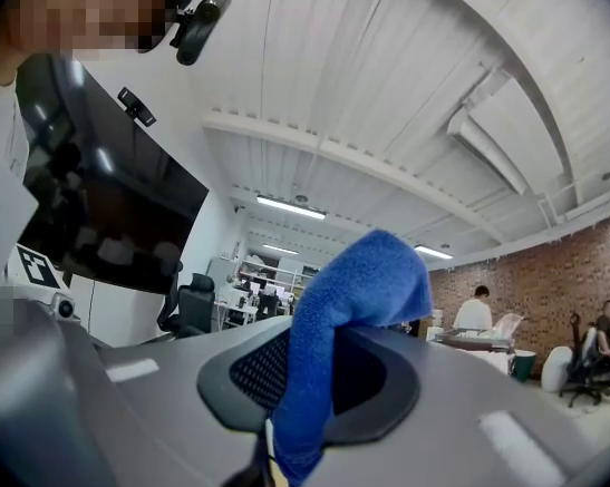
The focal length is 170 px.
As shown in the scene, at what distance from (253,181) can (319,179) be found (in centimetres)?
121.8

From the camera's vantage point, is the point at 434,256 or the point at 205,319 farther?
the point at 434,256

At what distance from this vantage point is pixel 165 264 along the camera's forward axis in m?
0.787

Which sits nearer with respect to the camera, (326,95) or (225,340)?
(225,340)

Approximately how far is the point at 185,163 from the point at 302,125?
1401 millimetres

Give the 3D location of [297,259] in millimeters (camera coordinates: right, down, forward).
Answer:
(-212, 422, 4513)

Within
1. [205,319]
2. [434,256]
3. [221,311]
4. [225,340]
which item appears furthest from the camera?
[434,256]

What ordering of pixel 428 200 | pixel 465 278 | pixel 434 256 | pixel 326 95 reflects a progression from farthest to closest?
pixel 434 256 > pixel 465 278 > pixel 428 200 > pixel 326 95

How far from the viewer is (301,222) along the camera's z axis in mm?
3977

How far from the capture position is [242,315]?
2.700 meters

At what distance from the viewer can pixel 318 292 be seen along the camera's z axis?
86 mm

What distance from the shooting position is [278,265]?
4469 mm

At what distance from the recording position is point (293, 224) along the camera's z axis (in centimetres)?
419.0

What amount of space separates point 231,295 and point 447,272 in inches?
192.74

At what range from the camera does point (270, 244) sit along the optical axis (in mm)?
4278

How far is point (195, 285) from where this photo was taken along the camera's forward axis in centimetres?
148.2

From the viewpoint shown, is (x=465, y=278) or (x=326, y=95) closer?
(x=326, y=95)

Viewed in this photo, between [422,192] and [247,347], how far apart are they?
7.963 ft

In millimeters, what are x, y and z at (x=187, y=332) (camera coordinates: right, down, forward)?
(-935, 714, 1114)

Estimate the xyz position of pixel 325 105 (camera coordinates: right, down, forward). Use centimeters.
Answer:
(18.0, -133.0, 132.3)

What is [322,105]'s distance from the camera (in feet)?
4.357

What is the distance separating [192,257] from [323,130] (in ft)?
8.227

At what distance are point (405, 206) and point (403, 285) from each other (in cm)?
295.1
